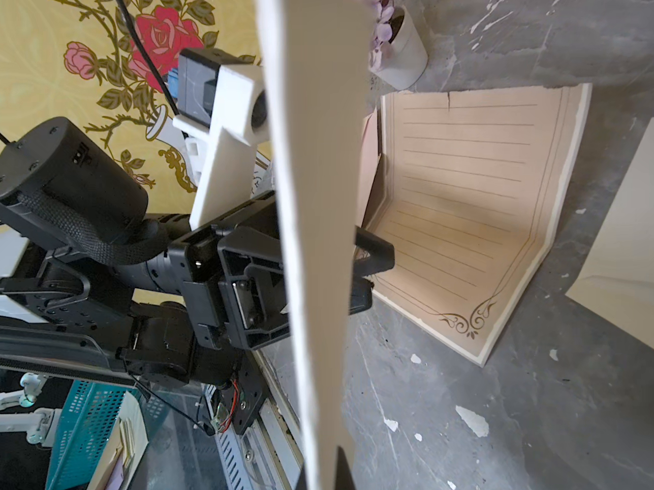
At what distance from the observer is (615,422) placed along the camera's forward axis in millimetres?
186

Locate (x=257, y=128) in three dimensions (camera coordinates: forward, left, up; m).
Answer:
(0.168, 0.033, 0.052)

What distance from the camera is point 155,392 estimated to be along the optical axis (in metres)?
0.667

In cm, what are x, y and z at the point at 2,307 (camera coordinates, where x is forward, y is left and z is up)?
(25.9, 25.5, -4.6)

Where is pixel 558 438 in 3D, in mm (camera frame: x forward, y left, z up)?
(200, -138, -108)

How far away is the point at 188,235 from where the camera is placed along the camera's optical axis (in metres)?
0.186

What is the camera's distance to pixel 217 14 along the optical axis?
2.029 ft

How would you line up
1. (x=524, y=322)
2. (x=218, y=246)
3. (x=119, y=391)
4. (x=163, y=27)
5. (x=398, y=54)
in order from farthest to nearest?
(x=119, y=391), (x=163, y=27), (x=398, y=54), (x=524, y=322), (x=218, y=246)

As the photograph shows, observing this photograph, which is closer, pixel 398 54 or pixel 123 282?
pixel 123 282

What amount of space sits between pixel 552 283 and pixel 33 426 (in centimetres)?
140.5

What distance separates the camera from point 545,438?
0.672ft

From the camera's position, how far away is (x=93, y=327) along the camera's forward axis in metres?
0.343

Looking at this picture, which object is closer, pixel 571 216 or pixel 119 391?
pixel 571 216

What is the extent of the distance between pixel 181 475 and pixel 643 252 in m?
0.586

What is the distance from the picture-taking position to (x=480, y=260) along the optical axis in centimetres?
27.9

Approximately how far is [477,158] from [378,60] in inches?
6.61

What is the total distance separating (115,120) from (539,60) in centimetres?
60.7

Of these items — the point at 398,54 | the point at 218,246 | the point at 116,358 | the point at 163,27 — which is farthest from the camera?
the point at 163,27

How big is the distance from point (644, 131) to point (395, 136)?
190 mm

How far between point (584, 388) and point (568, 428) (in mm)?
24

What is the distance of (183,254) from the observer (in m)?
0.177

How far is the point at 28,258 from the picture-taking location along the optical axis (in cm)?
25.7

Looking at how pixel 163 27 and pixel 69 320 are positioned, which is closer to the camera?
pixel 69 320
